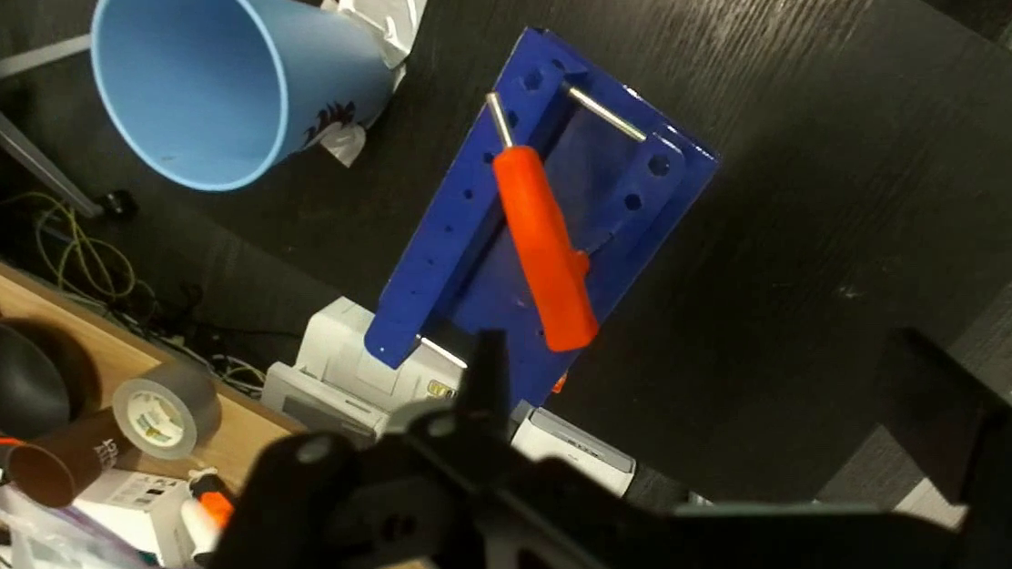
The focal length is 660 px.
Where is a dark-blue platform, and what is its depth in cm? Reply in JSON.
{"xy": [447, 236], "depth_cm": 33.9}
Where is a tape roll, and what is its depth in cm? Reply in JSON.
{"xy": [161, 414], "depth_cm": 84.4}
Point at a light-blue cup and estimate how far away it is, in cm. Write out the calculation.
Location: (192, 90)
Endpoints: (99, 96), (391, 96)
Size in the image = 391 - 99 = 292 px
Actual size ~ 14.3 cm
Depth = focal length * actual size / size in the image = 660 * 14.3 / 292 = 32.3 cm
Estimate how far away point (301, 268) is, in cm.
46.4
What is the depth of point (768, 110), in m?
0.366
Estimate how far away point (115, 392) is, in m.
0.831
